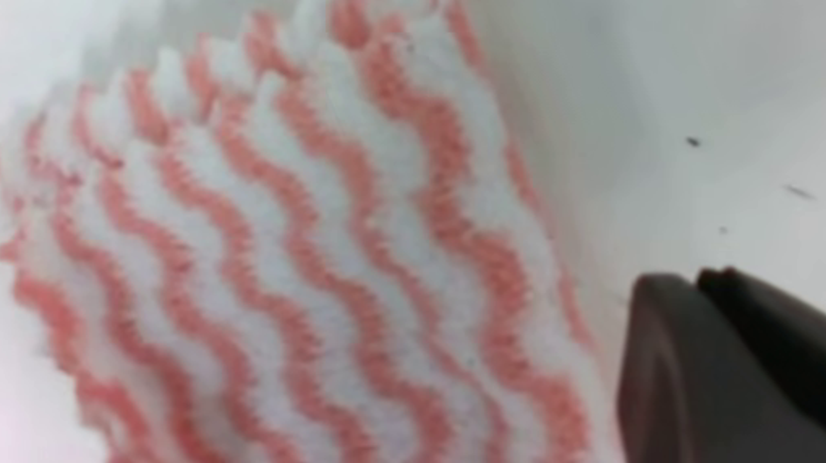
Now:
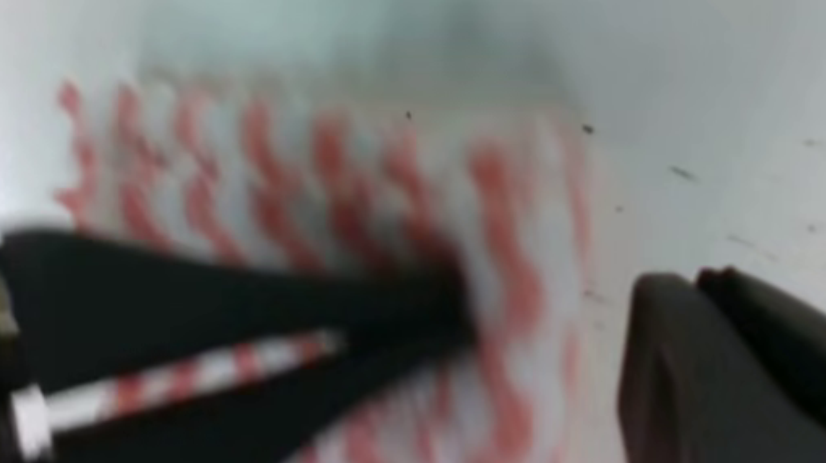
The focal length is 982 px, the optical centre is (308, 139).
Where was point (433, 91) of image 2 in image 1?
[512, 96]
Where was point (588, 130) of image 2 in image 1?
[693, 142]
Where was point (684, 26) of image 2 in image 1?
[811, 29]
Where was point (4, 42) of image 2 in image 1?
out of view
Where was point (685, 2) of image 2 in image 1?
[814, 3]
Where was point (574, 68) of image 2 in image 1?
[680, 74]
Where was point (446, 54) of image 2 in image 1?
[530, 55]
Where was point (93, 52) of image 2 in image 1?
[107, 46]
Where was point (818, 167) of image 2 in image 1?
out of view
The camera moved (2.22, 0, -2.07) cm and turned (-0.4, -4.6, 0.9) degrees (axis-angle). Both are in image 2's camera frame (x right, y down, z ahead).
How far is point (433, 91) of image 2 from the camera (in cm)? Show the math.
Match in image 1: (512, 96)
Lens distortion: small
Without the rotation = (512, 96) rotated by (0.4, 4.6, -0.9) degrees = (595, 84)
Disparity in x = 595 - 433 = 162 px
Pixels from centre = 595 - 308 = 287 px
Depth = (focal length * move right - pixels from centre * move ahead) / disparity = (982 * 2.22 - 287 * (-2.07)) / 162 = (2180.04 - (-594.09)) / 162 = 2774.13 / 162 = 17.1 cm
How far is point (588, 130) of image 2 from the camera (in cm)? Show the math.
Match in image 1: (693, 142)
Lens distortion: small
Without the rotation = (693, 142) rotated by (0.4, 4.6, -0.9) degrees = (787, 128)
Disparity in x = 787 - 588 = 199 px
Pixels from centre = 787 - 308 = 479 px
Depth = (focal length * move right - pixels from centre * move ahead) / disparity = (982 * 2.22 - 479 * (-2.07)) / 199 = (2180.04 - (-991.53)) / 199 = 3171.57 / 199 = 15.9 cm
